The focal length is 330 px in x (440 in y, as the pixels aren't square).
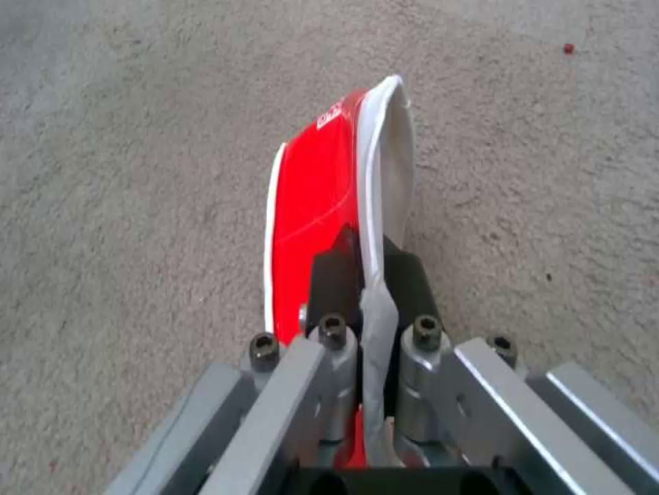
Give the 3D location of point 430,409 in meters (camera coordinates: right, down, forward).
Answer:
(0.028, 0.034, 0.093)

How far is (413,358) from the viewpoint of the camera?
91 mm

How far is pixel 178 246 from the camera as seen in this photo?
0.20m

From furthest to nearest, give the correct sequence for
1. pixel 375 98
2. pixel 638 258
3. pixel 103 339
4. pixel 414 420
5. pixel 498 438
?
pixel 103 339, pixel 638 258, pixel 375 98, pixel 414 420, pixel 498 438

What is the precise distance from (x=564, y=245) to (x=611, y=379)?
4.7 cm

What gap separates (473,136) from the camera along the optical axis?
0.617 feet

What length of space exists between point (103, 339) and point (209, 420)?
0.15 meters

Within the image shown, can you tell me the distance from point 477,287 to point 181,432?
0.449 ft

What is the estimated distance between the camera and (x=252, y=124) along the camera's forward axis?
21.8 cm

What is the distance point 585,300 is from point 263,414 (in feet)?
0.49

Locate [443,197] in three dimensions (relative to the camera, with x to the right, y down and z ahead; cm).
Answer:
(6.1, -1.9, 17.9)

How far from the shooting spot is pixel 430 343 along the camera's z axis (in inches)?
3.61

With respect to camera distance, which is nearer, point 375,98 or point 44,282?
point 375,98

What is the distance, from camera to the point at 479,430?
7.5 centimetres

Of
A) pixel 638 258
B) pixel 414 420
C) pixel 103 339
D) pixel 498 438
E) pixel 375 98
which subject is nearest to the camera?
pixel 498 438

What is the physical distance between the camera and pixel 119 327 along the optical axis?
0.603 feet

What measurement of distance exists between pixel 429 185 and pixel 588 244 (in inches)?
3.02

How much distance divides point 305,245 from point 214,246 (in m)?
0.07

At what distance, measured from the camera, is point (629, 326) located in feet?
0.46

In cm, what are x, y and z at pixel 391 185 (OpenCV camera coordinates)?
(2.7, -2.0, 14.7)

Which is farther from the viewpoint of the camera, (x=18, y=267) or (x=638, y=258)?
(x=18, y=267)

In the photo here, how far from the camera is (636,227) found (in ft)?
0.51

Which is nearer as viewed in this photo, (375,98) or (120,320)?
(375,98)
